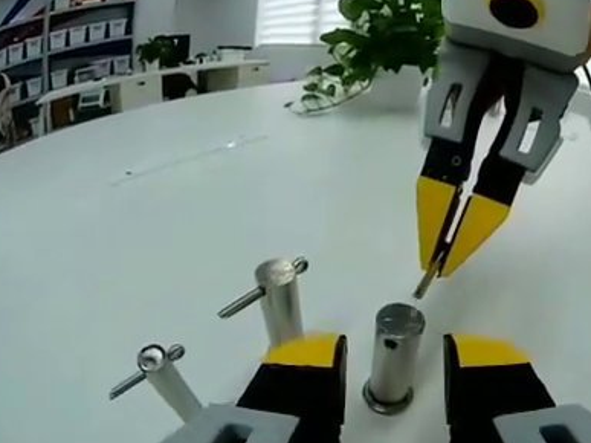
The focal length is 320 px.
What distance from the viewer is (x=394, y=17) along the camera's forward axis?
0.696 meters

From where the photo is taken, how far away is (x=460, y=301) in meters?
0.203

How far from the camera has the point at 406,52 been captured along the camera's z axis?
66.1 cm

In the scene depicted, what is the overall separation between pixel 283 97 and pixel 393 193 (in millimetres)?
712

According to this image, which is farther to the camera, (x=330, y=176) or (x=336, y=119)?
(x=336, y=119)

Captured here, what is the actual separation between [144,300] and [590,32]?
14.40 inches

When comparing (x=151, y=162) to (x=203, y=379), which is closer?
(x=203, y=379)

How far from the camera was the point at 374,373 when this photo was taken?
0.441 ft

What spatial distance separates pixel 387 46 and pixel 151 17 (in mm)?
5229

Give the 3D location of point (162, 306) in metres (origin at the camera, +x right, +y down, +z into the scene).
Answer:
(-0.100, 0.061, 0.216)

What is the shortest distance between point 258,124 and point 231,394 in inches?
22.56

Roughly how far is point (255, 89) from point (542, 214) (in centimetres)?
107.3

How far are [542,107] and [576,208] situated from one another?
12.15 inches

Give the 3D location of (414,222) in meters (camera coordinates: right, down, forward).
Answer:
(0.117, 0.001, 0.303)

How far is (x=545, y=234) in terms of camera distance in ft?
0.860

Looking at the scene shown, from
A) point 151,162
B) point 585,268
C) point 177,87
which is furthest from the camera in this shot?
point 177,87

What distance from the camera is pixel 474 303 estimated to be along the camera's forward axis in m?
0.199

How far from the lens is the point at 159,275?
0.246 meters

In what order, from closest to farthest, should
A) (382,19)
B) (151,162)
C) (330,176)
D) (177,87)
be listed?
(330,176), (151,162), (382,19), (177,87)

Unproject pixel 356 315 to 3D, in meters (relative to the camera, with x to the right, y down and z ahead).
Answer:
(0.038, 0.062, 0.205)

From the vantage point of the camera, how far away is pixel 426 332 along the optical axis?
184 mm

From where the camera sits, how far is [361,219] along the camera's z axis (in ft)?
1.023

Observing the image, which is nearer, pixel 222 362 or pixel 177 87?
pixel 222 362
